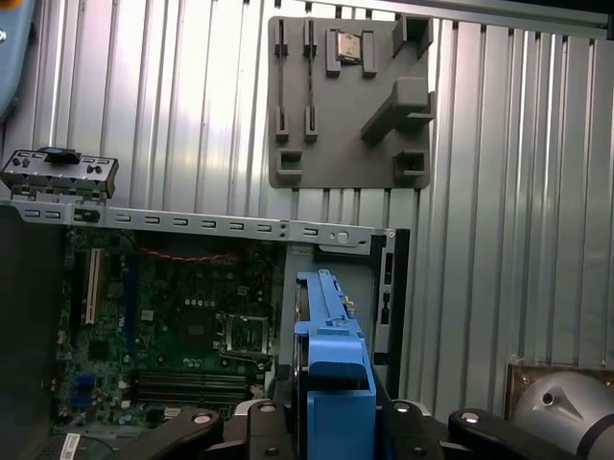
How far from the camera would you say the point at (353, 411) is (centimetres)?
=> About 11.4 centimetres.
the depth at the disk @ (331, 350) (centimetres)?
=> 11.6 centimetres or so.
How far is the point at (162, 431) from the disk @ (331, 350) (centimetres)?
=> Just about 5.1 centimetres.
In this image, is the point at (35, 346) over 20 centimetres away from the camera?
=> yes
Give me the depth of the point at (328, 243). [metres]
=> Roughly 0.310 metres.
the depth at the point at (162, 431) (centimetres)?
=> Around 9.8 centimetres.
